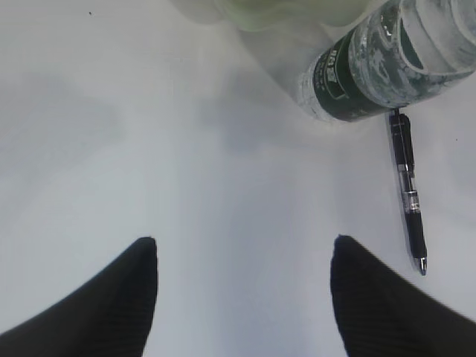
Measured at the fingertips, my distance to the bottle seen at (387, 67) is 127 millimeters.
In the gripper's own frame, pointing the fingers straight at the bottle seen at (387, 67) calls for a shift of 72 millimeters to the right and 53 millimeters up.
